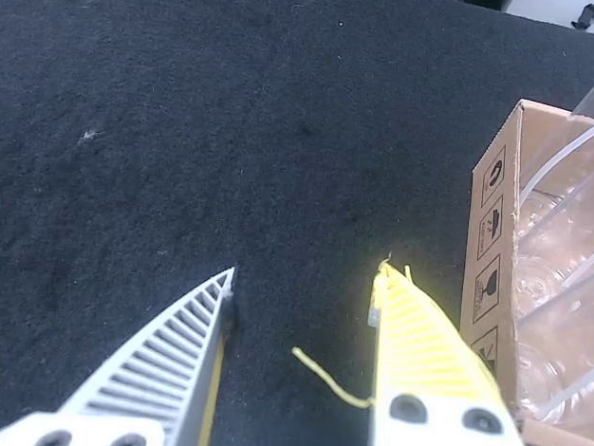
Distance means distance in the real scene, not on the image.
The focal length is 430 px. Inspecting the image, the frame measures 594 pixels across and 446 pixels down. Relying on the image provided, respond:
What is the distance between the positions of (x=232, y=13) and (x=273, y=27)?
0.033 m

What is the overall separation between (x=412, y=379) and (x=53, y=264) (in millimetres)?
165

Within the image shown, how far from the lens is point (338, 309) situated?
19.5cm

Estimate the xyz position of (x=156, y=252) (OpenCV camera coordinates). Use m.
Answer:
(-0.065, 0.014, 0.199)

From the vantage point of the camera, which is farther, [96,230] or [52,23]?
[52,23]

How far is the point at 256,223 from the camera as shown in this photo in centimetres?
21.5

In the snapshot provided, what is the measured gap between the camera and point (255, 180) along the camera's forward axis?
0.229 m

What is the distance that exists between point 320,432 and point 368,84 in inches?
8.30

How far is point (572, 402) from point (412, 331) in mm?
114

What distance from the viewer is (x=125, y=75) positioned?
25.9 centimetres

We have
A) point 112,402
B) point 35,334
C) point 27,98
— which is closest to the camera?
point 112,402

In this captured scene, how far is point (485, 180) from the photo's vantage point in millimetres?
220

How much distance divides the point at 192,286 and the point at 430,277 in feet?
0.368

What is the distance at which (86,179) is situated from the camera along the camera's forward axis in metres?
0.216

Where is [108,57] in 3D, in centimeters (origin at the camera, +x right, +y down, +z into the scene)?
(-11.7, -10.3, 26.6)

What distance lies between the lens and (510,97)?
0.961 feet

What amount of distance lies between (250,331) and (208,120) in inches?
5.01

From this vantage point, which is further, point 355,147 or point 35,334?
point 355,147

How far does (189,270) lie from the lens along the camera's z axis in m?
0.197

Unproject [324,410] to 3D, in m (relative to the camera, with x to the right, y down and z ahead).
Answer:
(0.011, 0.074, 0.172)

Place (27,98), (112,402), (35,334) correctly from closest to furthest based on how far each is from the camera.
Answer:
(112,402) → (35,334) → (27,98)

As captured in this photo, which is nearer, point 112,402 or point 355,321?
point 112,402

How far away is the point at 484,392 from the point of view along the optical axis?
0.280 feet
